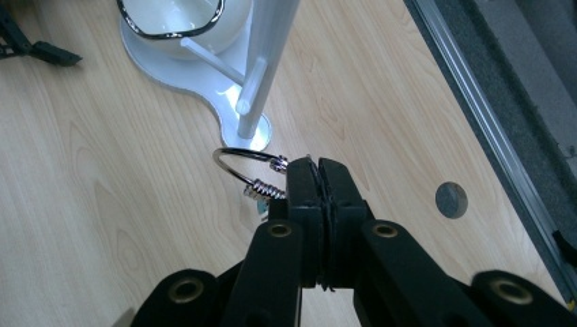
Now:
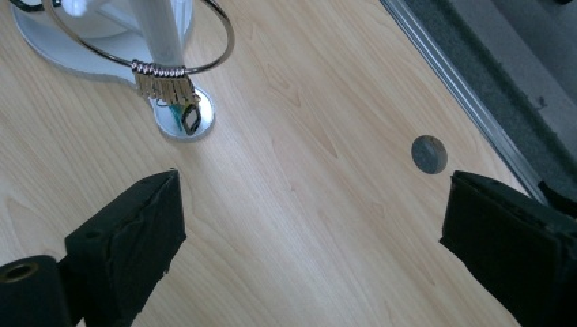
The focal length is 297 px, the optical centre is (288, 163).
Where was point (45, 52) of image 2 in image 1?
[140, 63]
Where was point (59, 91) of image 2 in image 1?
[145, 97]
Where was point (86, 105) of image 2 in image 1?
[165, 112]
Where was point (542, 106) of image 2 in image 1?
[571, 156]
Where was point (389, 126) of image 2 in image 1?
[420, 168]
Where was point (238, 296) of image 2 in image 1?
hidden
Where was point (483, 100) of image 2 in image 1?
[512, 140]
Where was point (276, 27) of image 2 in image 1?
[334, 65]
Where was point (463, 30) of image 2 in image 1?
[504, 68]
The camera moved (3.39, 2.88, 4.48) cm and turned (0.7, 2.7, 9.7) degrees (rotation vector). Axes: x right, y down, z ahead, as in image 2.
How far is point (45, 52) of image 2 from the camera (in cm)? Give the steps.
Match in image 1: (140, 63)
Lens distortion: small
With the camera's turn undone = (140, 63) rotated by (-0.7, -2.7, -9.7) degrees = (108, 93)
Disparity in x = 108 − 45 = 63 px
Pixels from centre = 108 − 288 = -180 px
Depth = (focal length × move right − pixels from centre × move ahead) ÷ disparity = (297 × 3.39 − (-180) × 4.48) ÷ 63 = (1006.83 − (-806.4)) ÷ 63 = 1813.23 ÷ 63 = 28.8 cm
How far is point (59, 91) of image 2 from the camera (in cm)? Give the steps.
Match in image 1: (145, 97)
Lens distortion: small
With the camera's turn undone = (145, 97) rotated by (-0.7, -2.7, -9.7) degrees = (119, 126)
Disparity in x = 119 − 59 = 60 px
Pixels from centre = 119 − 288 = -169 px
Depth = (focal length × move right − pixels from centre × move ahead) ÷ disparity = (297 × 3.39 − (-169) × 4.48) ÷ 60 = (1006.83 − (-757.12)) ÷ 60 = 1763.95 ÷ 60 = 29.4 cm
